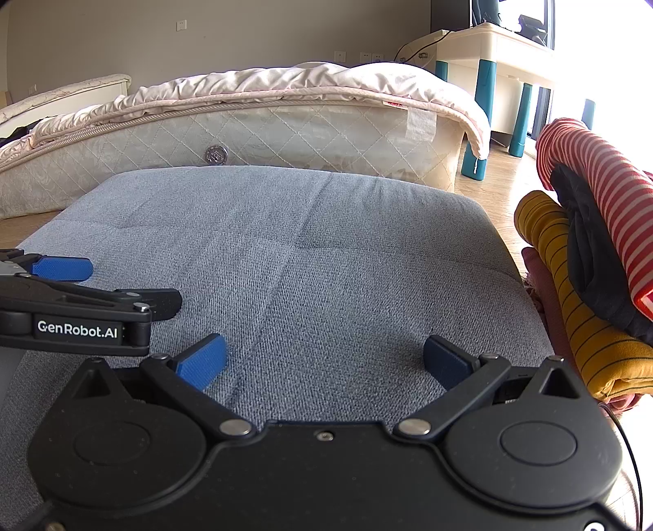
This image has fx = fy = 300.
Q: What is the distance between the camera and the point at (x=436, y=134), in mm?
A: Along the camera's viewing axis, the point at (x=436, y=134) is 442 mm out.
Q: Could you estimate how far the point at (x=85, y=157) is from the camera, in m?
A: The camera sees the point at (x=85, y=157) at a depth of 0.503 m.
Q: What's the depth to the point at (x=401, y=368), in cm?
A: The estimated depth of the point at (x=401, y=368) from the camera is 14.4 cm.
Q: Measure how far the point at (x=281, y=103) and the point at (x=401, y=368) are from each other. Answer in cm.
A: The estimated distance from the point at (x=401, y=368) to the point at (x=281, y=103) is 45.5 cm.
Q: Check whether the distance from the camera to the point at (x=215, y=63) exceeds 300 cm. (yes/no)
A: no
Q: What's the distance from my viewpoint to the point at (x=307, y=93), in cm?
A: Seen from the camera, the point at (x=307, y=93) lies at a depth of 41.3 cm.
